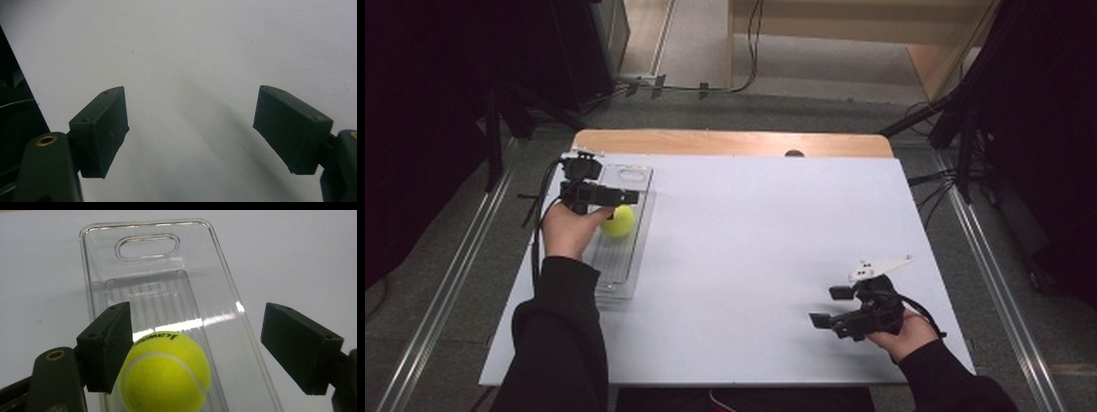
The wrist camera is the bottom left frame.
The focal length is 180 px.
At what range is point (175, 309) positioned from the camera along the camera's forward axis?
20.7cm

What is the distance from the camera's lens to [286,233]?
0.275 meters

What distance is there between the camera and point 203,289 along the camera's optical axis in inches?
8.71

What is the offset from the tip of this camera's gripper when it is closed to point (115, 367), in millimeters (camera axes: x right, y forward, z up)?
(-37, -34, -22)

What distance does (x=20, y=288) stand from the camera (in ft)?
0.618

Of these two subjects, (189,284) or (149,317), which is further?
(189,284)

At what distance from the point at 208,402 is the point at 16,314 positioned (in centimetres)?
20.9

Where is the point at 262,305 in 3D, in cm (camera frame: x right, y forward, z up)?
(10.4, 22.7, 0.7)

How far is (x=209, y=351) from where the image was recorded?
19.8cm

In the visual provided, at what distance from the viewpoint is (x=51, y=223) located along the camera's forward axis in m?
0.220

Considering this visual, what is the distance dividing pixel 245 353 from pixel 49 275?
231mm

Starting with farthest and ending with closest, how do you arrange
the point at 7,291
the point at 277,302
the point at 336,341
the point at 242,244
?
the point at 242,244, the point at 277,302, the point at 7,291, the point at 336,341

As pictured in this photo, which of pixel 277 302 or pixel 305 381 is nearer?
pixel 305 381

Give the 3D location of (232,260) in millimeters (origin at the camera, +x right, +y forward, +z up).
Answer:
(72, 242, 67)

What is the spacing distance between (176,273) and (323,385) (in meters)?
0.177

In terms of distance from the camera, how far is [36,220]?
0.713 feet

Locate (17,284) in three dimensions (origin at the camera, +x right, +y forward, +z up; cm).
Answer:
(-16.9, 18.9, 2.8)

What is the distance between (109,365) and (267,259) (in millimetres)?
254

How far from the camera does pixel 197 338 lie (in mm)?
201

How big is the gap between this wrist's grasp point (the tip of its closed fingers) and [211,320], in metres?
0.103

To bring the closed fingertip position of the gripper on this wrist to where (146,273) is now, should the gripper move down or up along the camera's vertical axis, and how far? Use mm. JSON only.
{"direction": "up", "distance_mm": 45}

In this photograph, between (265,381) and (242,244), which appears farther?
(242,244)

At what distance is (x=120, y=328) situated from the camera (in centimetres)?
8.3

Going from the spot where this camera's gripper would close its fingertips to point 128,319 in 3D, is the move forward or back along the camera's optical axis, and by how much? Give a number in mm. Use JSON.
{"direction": "back", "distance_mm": 19}

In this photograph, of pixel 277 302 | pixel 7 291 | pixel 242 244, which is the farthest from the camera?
pixel 242 244

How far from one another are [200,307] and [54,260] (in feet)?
0.572

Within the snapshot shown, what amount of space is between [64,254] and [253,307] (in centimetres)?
23.2
